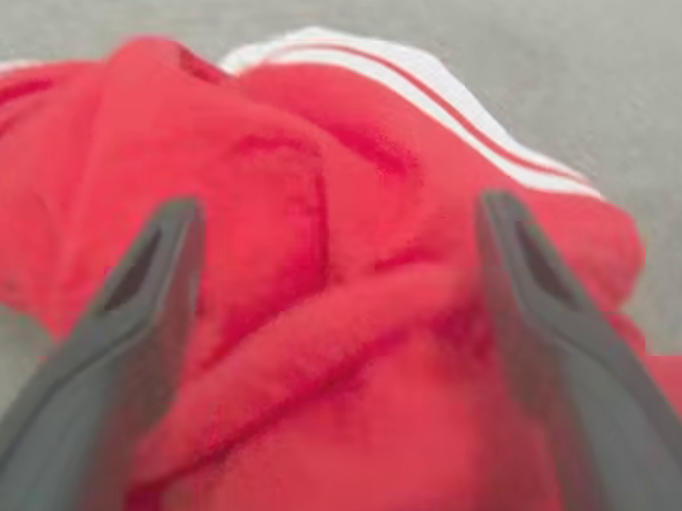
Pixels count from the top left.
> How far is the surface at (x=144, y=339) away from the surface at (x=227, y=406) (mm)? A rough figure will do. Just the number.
29
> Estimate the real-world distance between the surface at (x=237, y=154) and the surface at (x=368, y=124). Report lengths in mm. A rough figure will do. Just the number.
27
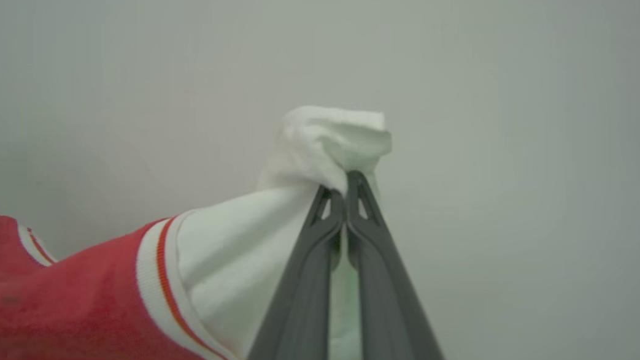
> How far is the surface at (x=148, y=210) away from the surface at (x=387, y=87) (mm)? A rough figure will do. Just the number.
309
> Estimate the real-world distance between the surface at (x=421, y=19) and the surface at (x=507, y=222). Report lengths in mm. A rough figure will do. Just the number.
238
